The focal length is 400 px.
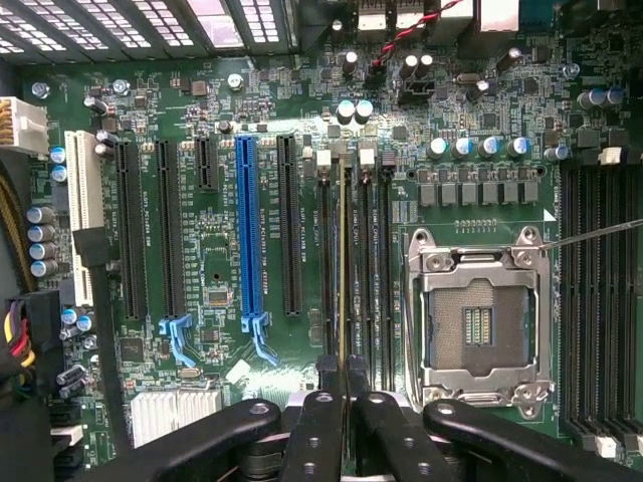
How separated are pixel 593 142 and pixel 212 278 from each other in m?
0.20

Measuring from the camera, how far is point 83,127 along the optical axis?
20.2 cm

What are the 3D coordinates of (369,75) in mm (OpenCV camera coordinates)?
(24, -82, 190)

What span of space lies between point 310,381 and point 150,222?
0.12 meters

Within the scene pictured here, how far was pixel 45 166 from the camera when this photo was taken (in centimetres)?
20.4

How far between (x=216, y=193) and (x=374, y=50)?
10.8 cm

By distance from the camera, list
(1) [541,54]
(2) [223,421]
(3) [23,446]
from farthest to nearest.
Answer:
(1) [541,54] > (3) [23,446] > (2) [223,421]

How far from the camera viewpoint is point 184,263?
20.6 cm

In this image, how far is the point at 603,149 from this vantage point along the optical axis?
0.20 metres

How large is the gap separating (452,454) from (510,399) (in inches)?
5.14

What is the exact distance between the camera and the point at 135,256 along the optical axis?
0.20 m

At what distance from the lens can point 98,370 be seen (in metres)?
0.21

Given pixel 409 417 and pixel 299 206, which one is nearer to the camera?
pixel 409 417

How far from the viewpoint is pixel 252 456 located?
93 mm

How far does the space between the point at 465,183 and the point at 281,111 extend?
101 mm

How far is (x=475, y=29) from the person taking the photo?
17.5 cm

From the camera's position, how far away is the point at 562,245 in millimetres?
203

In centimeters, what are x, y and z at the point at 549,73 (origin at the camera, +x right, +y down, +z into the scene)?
(11.7, -8.8, 20.0)

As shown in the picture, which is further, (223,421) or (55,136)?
(55,136)

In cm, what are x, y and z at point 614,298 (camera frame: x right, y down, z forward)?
(15.2, 2.7, 20.2)

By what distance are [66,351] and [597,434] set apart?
0.28m

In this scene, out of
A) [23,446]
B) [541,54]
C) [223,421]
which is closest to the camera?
[223,421]
